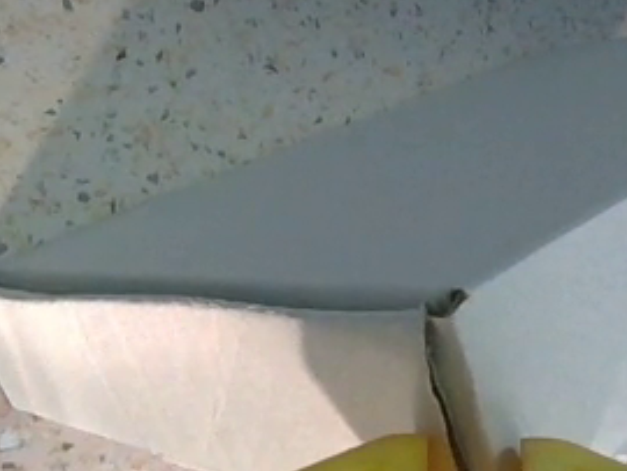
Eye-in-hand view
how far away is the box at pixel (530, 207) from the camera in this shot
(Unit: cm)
10.9cm

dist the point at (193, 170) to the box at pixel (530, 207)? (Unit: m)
0.121m

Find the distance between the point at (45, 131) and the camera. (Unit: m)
0.195m

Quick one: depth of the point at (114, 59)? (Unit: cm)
20.3cm

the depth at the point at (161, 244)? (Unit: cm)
15.3cm

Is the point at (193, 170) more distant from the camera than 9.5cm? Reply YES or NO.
YES

